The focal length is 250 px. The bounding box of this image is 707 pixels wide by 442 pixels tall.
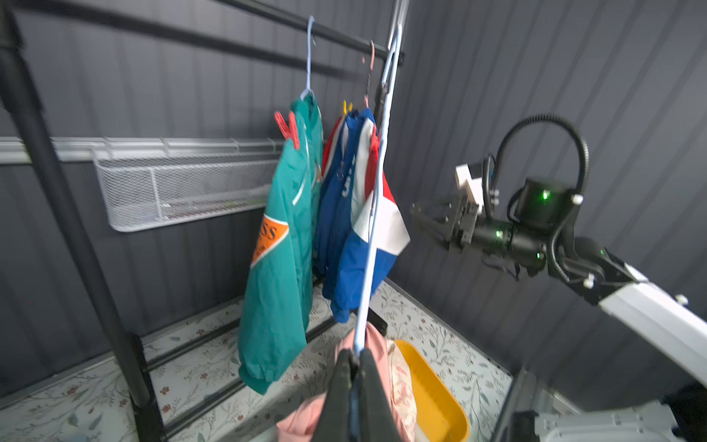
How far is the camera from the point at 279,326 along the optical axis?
396 millimetres

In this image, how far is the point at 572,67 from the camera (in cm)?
55.2

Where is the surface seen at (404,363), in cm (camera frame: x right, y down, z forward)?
(10.8, 28.1, 52.0)

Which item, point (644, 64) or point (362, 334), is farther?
point (644, 64)

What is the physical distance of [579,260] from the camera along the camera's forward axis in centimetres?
33.2

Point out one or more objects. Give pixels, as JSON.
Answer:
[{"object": "bare pale-blue wire hanger", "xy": [367, 268]}]

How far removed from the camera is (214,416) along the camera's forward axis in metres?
0.521

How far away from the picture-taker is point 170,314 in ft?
2.252

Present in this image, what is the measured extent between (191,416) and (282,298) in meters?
0.345

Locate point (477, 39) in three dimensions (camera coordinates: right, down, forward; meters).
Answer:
(0.334, -0.457, 0.666)

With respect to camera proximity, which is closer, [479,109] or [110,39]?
[110,39]

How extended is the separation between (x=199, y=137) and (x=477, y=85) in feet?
2.377

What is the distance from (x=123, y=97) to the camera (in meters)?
0.444

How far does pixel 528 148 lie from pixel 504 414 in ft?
2.094

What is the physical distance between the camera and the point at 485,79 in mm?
671

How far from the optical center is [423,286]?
37.44 inches

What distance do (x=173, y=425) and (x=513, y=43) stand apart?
1.085 m

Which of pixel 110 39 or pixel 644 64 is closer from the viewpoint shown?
pixel 110 39
